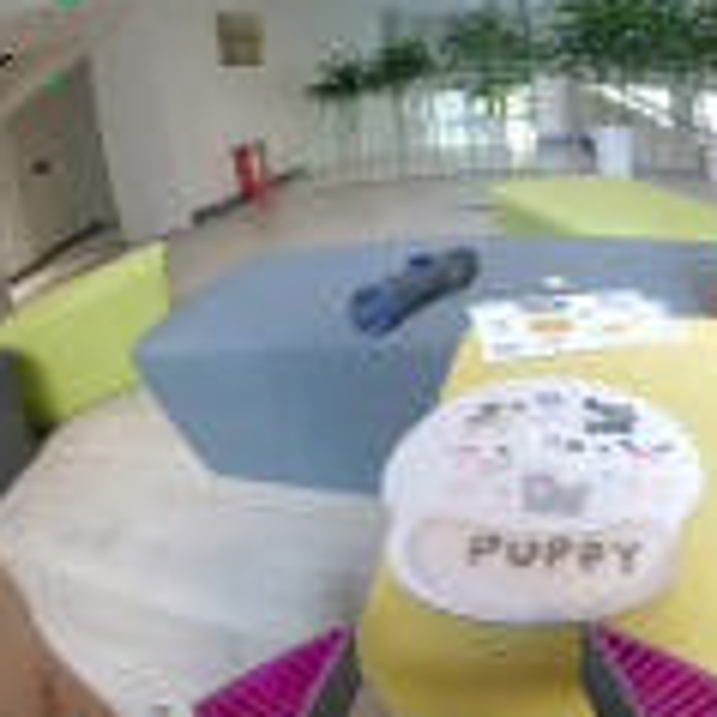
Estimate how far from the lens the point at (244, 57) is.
Maybe 519.0 cm.
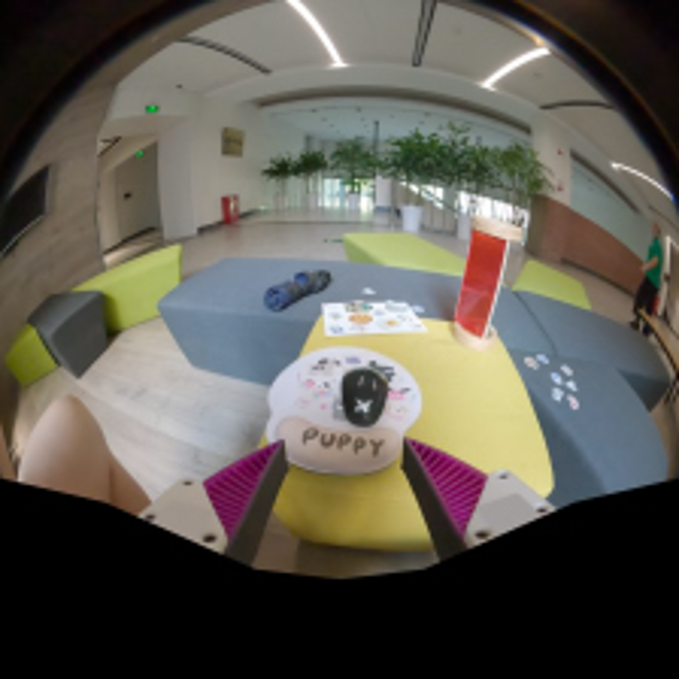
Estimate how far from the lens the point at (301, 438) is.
Maybe 32.3 cm.
